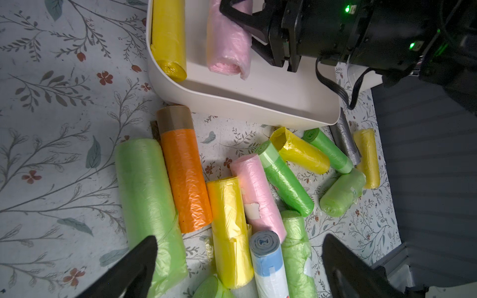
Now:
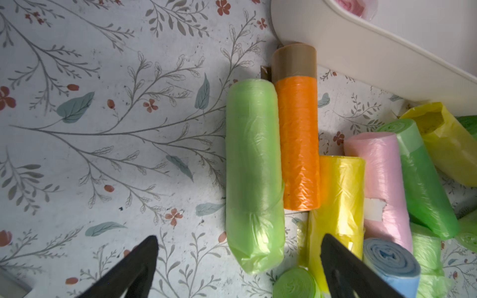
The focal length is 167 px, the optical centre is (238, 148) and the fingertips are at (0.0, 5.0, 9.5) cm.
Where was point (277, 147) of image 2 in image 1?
[167, 187]
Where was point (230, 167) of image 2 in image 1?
[125, 214]
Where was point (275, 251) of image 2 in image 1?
[176, 271]
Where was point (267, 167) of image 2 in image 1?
[155, 207]
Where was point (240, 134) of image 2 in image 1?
[127, 186]
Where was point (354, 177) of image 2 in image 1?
[230, 193]
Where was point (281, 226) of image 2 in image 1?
[180, 248]
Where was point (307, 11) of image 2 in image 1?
[169, 88]
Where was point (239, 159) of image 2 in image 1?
[129, 206]
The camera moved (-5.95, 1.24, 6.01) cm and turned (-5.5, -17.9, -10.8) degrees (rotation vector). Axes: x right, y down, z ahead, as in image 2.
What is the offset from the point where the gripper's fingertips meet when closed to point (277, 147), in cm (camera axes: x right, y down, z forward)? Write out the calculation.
Same point in image 1: (167, 187)
Lens distortion: small
Without the rotation = (167, 187) rotated by (5.5, 17.9, 10.8) degrees = (219, 160)
Disparity in x = 219 - 277 = -58 px
Pixels from centre = 219 - 238 = -19 px
Depth = (focal length × move right - pixels from centre × move ahead) / disparity = (167 × (-5.95) - (-19) × 6.01) / (-58) = (-993.65 - (-114.19)) / (-58) = -879.46 / (-58) = 15.2 cm
Right of the camera = (x - centre x) × depth / focal length = (277 - 238) × 15.2 / 167 = 3.5 cm
Down from the camera = (y - centre y) × depth / focal length = (147 - 148) × 15.2 / 167 = -0.1 cm
Offset = (right, down, depth) - fingertips = (3.5, -0.1, 15.2) - (0.0, 5.0, 9.5) = (3.5, -5.1, 5.7) cm
Between the fingers? no
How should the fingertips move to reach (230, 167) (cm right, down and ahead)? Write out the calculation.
Same point in image 1: (125, 214)
Lens distortion: small
Without the rotation = (125, 214) rotated by (5.5, 17.9, 10.8) degrees = (184, 174)
Disparity in x = 184 - 230 = -46 px
Pixels from centre = 184 - 238 = -54 px
Depth = (focal length × move right - pixels from centre × move ahead) / disparity = (167 × (-5.95) - (-54) × 6.01) / (-46) = (-993.65 - (-324.54)) / (-46) = -669.11 / (-46) = 14.5 cm
Right of the camera = (x - centre x) × depth / focal length = (230 - 238) × 14.5 / 167 = -0.7 cm
Down from the camera = (y - centre y) × depth / focal length = (167 - 148) × 14.5 / 167 = 1.6 cm
Offset = (right, down, depth) - fingertips = (-0.7, 1.6, 14.5) - (0.0, 5.0, 9.5) = (-0.7, -3.4, 5.0) cm
Between the fingers? no
